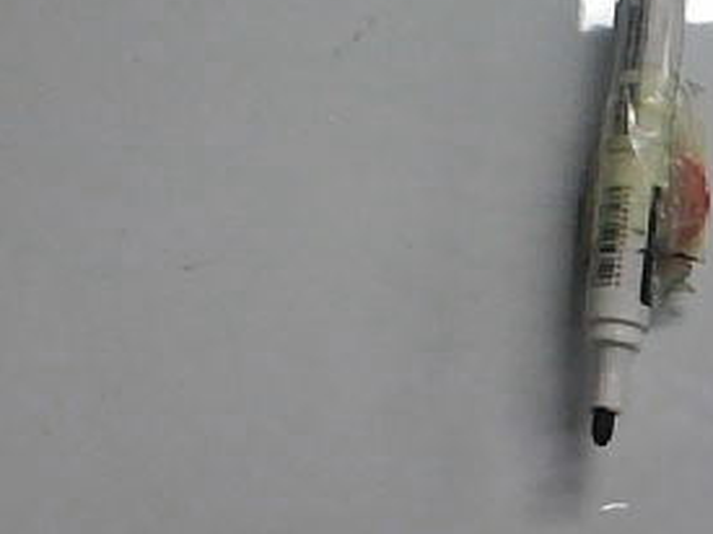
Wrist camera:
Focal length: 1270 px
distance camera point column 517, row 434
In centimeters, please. about 28.6 cm
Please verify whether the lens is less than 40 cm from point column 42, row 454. yes
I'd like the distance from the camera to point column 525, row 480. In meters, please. about 0.283 m
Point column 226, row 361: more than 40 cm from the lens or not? no
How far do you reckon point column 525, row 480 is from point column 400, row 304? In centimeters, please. about 5.0 cm
